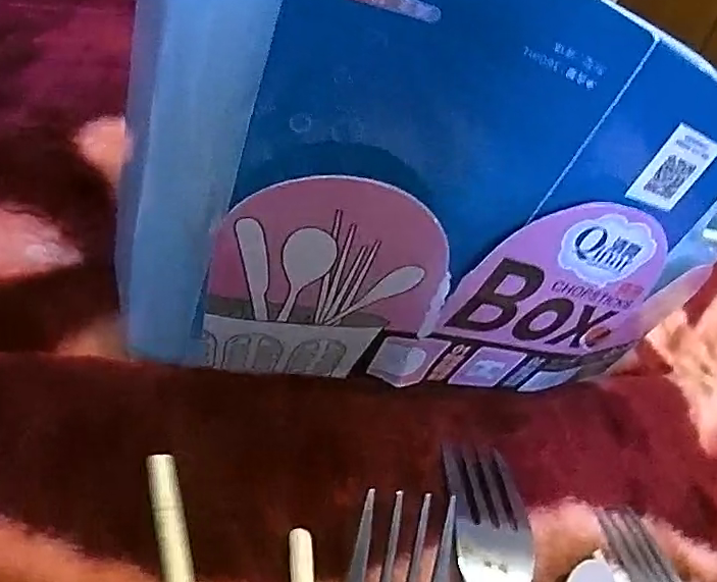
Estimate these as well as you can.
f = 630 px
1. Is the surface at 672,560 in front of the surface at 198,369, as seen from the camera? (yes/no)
no
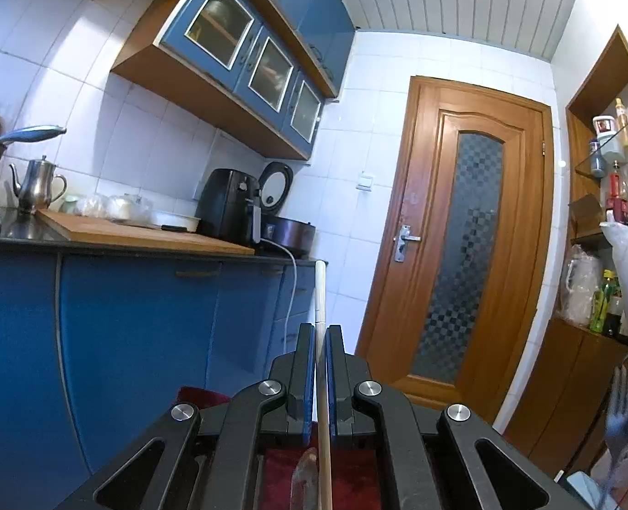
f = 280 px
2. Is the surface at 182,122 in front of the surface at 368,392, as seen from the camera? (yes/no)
no
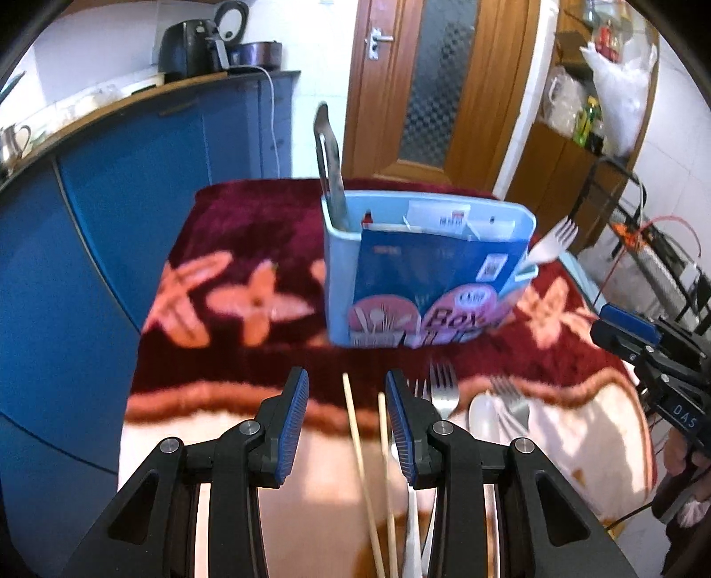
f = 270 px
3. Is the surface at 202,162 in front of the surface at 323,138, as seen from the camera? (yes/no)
no
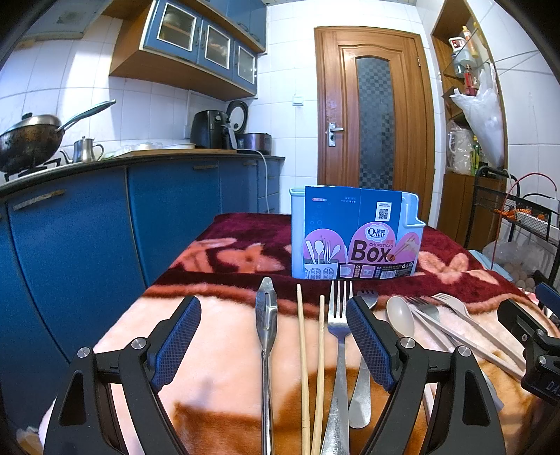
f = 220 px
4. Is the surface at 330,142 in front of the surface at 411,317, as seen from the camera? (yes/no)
no
